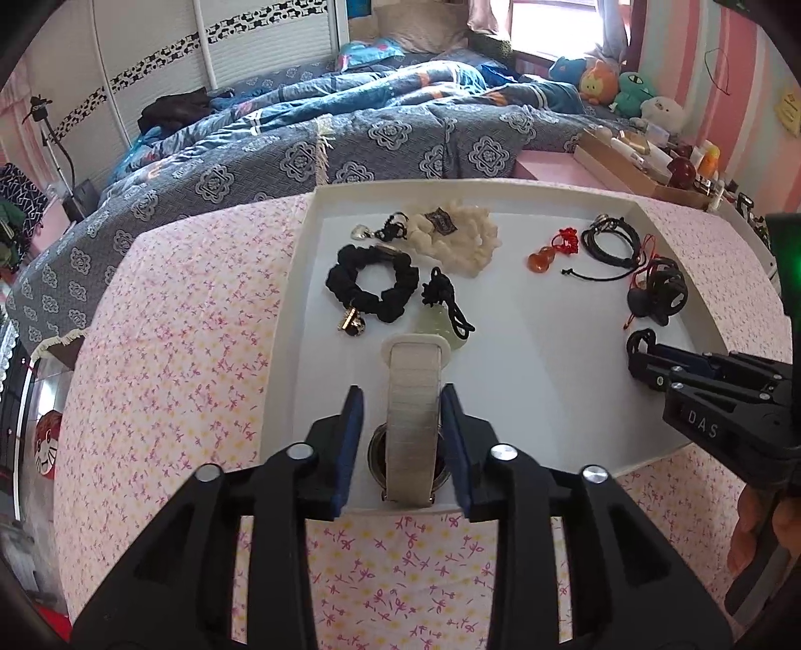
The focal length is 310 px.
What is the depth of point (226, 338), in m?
0.196
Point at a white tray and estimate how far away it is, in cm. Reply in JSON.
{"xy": [543, 371], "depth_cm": 17.7}
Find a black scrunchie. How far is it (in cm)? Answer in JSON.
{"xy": [351, 258], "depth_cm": 20.9}
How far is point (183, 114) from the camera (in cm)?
119.9
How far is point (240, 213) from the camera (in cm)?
28.7
